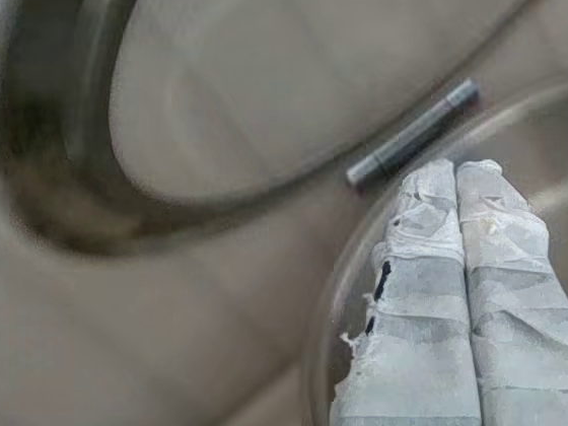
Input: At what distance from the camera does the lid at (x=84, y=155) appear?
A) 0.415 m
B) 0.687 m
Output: A) 0.415 m
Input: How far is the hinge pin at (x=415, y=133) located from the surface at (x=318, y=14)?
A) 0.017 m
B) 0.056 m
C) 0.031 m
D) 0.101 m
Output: D) 0.101 m
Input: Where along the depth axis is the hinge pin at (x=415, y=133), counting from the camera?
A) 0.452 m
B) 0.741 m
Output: A) 0.452 m
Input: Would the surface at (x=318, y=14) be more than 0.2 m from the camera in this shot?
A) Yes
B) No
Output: A) Yes
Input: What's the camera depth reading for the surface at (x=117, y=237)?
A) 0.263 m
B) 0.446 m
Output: B) 0.446 m
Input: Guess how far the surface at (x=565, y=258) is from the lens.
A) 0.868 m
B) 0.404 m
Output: B) 0.404 m
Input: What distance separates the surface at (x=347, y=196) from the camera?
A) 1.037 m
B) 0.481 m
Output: B) 0.481 m
